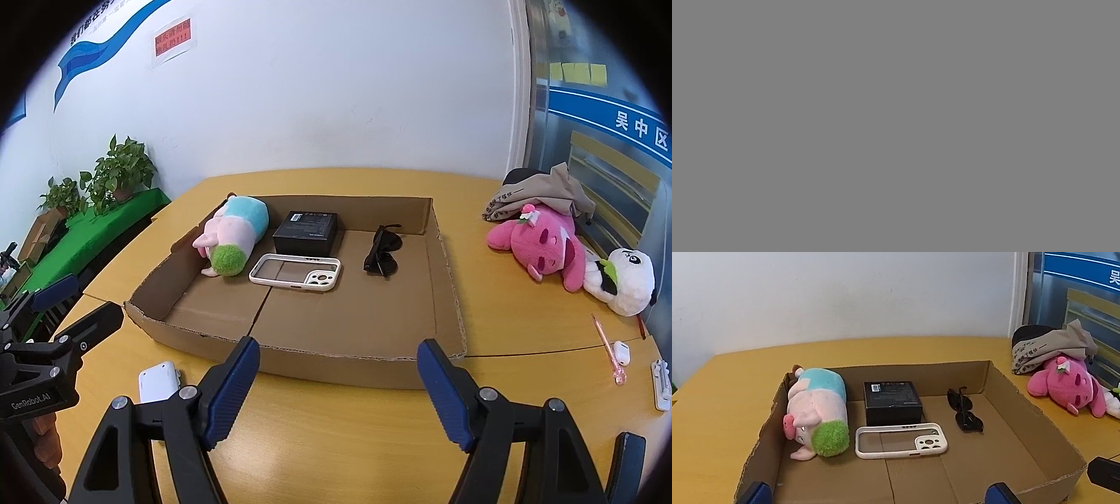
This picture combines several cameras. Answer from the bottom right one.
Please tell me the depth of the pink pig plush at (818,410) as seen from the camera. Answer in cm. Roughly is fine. about 37 centimeters
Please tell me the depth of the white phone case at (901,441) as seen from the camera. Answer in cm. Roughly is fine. about 44 centimeters
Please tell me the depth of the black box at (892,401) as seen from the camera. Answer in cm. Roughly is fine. about 46 centimeters
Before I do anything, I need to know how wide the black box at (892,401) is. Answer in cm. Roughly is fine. about 10 centimeters
